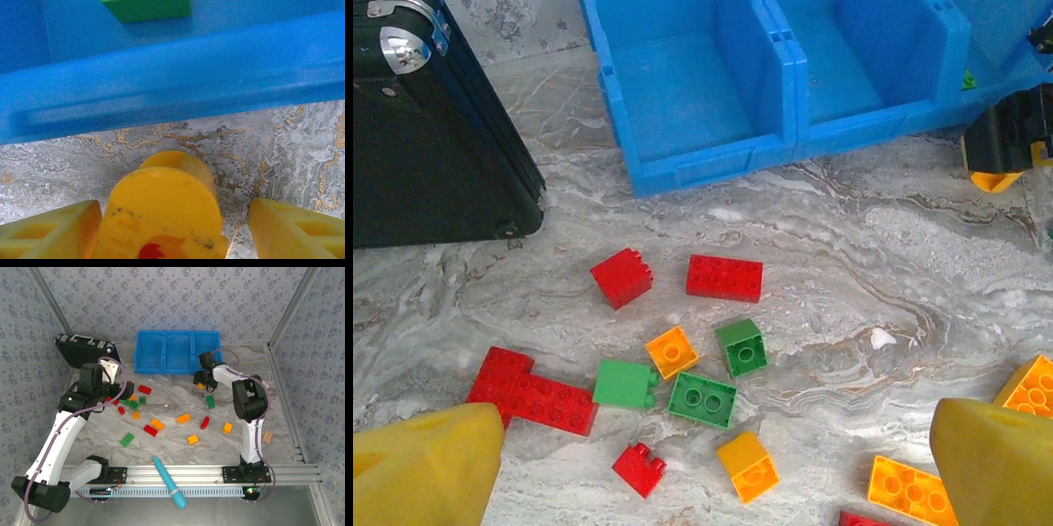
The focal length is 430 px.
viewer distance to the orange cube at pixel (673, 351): 348 millimetres.
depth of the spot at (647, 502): 315 millimetres.
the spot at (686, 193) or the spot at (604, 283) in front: The spot at (604, 283).
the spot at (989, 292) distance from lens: 387 millimetres.
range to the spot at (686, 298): 381 millimetres.
